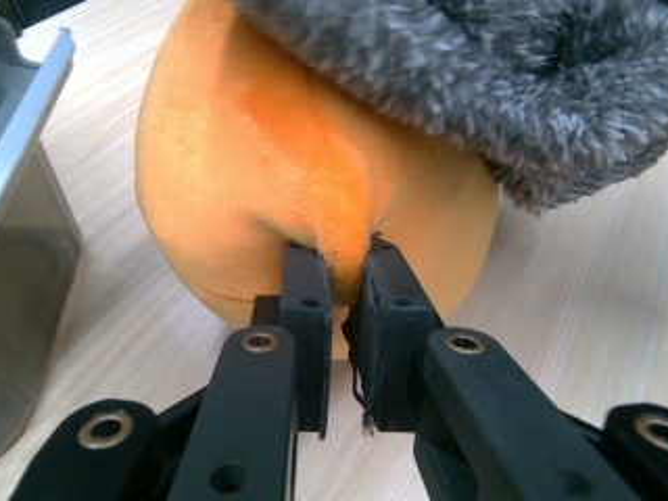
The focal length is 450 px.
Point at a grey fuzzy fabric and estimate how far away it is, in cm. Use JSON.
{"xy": [552, 82], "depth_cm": 10.4}
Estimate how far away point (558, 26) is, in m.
0.104
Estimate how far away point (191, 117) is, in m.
0.095
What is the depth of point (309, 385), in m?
0.081
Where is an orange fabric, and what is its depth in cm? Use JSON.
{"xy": [274, 165], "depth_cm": 9.3}
